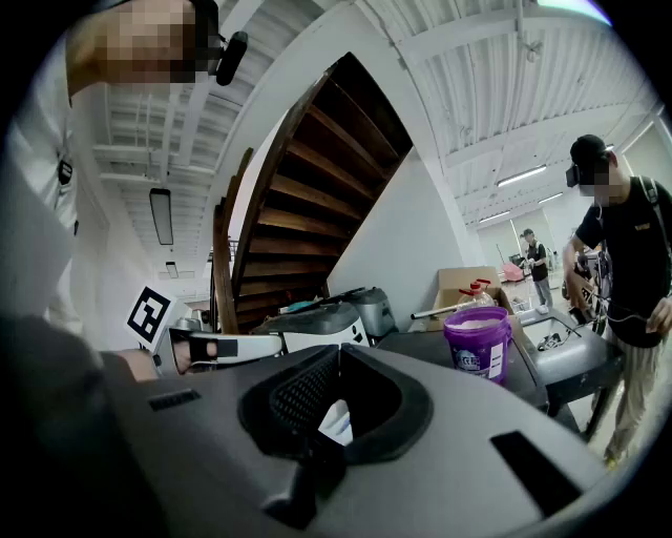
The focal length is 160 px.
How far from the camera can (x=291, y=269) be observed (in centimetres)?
176.5

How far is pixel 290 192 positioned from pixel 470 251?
2.214 metres

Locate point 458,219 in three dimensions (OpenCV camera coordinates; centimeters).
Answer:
(150.6, -62.0, 172.3)

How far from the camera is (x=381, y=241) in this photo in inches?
71.35

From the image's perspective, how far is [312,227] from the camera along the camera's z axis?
1528 mm

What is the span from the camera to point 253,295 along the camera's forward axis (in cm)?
176.5

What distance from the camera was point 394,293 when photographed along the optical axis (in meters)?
1.775

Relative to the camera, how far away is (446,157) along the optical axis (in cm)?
175.7

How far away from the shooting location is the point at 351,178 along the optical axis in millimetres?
1454

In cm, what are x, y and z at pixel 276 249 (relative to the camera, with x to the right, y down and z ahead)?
(-60.1, -16.7, 142.3)

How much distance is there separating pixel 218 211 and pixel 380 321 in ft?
6.812

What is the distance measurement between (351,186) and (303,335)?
4.470ft

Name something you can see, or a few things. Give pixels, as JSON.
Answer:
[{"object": "scoop", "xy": [336, 421]}]

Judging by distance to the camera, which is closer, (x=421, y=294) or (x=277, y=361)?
(x=277, y=361)

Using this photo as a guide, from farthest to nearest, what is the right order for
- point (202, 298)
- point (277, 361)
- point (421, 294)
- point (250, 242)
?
point (202, 298) → point (421, 294) → point (250, 242) → point (277, 361)

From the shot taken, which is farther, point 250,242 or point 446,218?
point 446,218

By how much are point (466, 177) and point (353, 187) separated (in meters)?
2.617

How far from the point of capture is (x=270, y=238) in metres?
1.397
